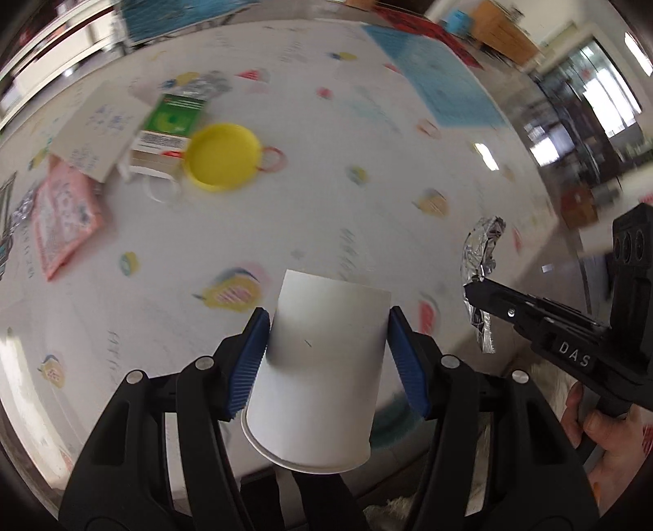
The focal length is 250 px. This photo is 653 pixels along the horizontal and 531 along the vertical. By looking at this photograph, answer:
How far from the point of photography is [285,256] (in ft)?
0.771

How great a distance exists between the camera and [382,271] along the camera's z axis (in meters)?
0.261

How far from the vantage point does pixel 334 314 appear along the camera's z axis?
0.345 feet

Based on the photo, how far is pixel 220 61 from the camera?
261 mm

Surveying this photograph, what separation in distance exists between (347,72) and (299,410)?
0.427m

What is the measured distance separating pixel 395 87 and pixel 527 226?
1.233 feet

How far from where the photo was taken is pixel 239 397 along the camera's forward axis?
7.3 cm

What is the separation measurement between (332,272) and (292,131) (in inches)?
6.67

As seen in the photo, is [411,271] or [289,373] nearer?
[289,373]

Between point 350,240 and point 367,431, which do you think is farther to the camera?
point 350,240

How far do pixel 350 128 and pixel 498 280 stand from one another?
30.9 centimetres

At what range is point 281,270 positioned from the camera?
0.758 ft

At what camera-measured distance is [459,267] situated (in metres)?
0.300

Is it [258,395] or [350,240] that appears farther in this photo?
[350,240]

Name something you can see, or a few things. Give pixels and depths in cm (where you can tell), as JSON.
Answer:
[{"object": "white paper cup", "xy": [323, 368], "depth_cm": 10.0}, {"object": "pink packet", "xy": [61, 225]}, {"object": "round table", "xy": [327, 163], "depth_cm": 27.0}, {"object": "yellow lid", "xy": [225, 157], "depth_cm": 23.9}, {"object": "pale card", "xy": [96, 135]}]

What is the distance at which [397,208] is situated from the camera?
0.285m

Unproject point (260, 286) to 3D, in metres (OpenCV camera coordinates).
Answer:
(-0.060, 0.025, 0.224)

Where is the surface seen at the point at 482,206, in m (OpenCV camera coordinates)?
(0.249, -0.082, 0.345)
